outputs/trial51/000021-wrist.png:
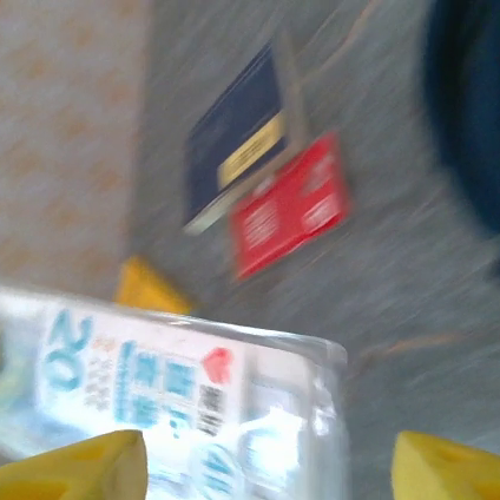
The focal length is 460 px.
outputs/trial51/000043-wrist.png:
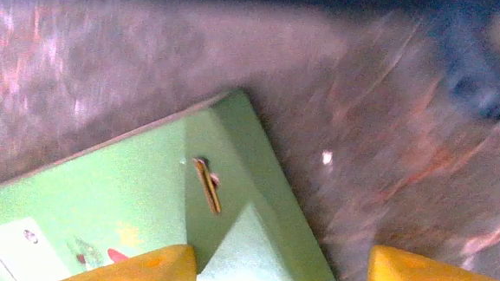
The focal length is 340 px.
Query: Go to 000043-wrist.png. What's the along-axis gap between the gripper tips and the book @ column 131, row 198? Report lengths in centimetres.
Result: 0.8
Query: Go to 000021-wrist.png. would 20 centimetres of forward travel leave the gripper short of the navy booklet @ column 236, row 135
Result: Yes.
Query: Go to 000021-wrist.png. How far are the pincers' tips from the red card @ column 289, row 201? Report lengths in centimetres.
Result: 33.7
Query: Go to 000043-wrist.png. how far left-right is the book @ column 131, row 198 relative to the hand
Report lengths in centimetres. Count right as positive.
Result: -4.2
